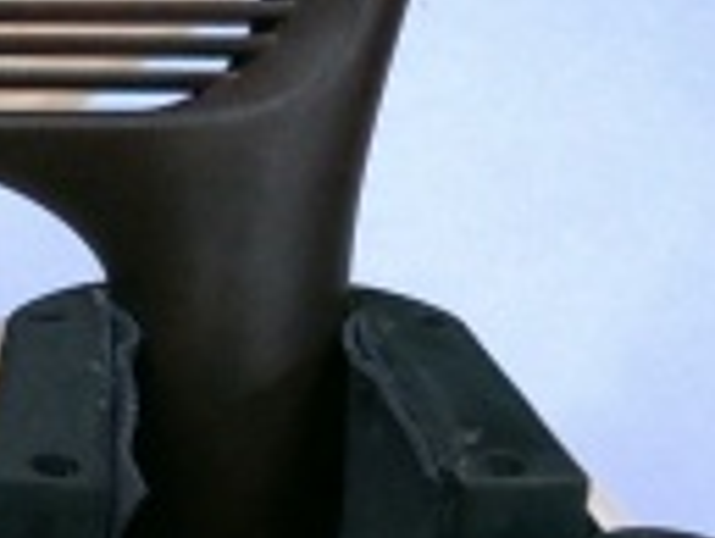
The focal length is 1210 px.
Tell me how far it is between the dark brown comb at (x=230, y=280) and the spot at pixel (x=157, y=507). Round it. Use a full sentence.
The estimated distance from the spot at pixel (x=157, y=507) to the dark brown comb at (x=230, y=280) is 0.02 metres.
How far from the camera would you say the spot at pixel (x=235, y=391) is? Round it. Use a full sentence.
Looking through the camera, the spot at pixel (x=235, y=391) is about 0.10 metres away.
I'm checking: the dark brown comb at (x=230, y=280) further than 0.054 metres from the camera? Write 1 for yes and 0 for no.
1
The spot at pixel (x=401, y=313) vs the spot at pixel (x=684, y=135): is the first one farther from the camera? Write 1 for yes and 0 for no.
0
Camera distance of the spot at pixel (x=157, y=507)? Round it. Use a full sentence.
The camera sees the spot at pixel (x=157, y=507) at a depth of 0.10 metres.
